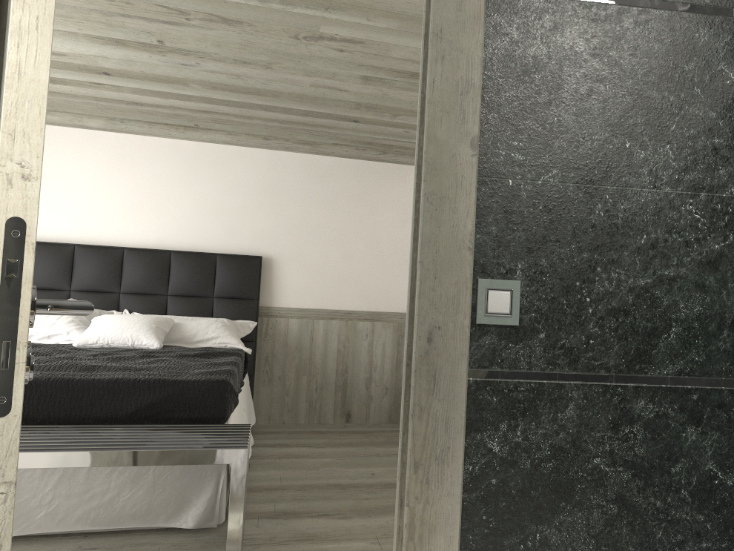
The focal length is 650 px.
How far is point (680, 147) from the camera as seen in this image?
71.7 inches

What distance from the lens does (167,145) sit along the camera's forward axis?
6499 mm

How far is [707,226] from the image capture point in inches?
71.2

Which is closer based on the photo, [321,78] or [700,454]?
[700,454]

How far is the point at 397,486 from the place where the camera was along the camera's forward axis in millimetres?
1860

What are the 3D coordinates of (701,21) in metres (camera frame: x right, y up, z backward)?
(1.01, 0.77, -1.83)

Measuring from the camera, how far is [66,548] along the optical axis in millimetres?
3359

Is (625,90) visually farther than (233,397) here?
No

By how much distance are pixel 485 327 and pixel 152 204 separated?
17.3 feet

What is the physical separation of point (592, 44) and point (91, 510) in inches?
127

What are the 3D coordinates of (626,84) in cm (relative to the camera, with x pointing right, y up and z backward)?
(77, 57, -183)

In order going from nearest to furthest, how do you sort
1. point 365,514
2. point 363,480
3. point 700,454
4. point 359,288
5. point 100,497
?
point 700,454 → point 100,497 → point 365,514 → point 363,480 → point 359,288

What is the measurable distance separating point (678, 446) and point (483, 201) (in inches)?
36.1

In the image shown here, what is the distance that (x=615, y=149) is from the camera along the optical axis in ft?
5.99

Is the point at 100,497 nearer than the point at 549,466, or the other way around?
the point at 549,466

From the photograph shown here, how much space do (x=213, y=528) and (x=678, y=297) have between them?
111 inches

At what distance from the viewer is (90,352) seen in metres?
4.88

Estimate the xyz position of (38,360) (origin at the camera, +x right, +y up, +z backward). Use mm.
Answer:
(-1912, -503, -4168)

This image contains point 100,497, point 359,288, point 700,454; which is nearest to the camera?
point 700,454

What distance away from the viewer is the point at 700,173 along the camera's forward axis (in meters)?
1.81

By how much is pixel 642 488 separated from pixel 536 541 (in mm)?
344

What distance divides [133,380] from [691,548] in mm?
2839

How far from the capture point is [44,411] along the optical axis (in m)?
3.54
